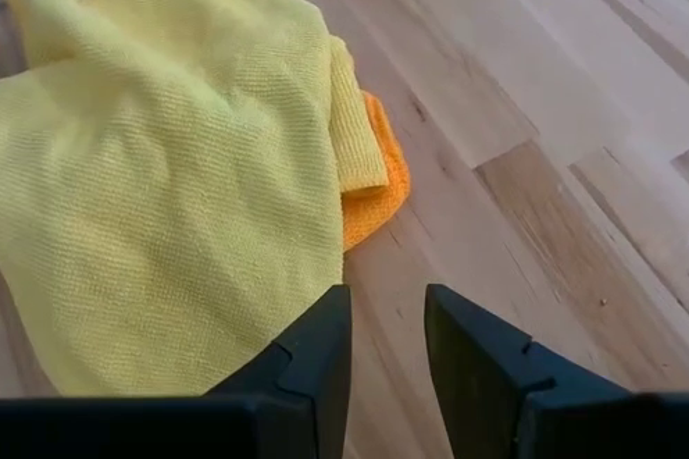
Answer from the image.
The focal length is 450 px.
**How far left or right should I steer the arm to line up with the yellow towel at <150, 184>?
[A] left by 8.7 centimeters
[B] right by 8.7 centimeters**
[A]

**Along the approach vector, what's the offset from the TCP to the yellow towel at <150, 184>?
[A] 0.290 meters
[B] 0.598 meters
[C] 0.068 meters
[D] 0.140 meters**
[C]

